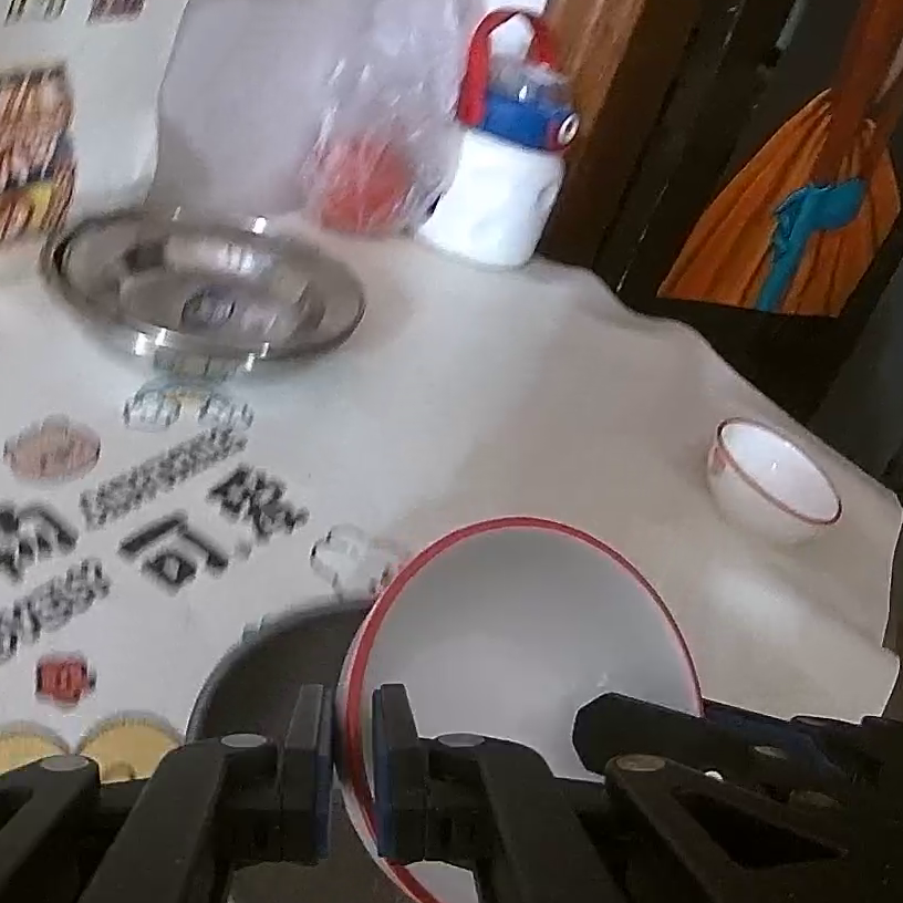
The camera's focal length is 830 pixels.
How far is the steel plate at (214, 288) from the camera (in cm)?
41.1
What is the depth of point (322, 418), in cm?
40.0
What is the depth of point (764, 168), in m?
0.904
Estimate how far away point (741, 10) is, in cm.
70.2
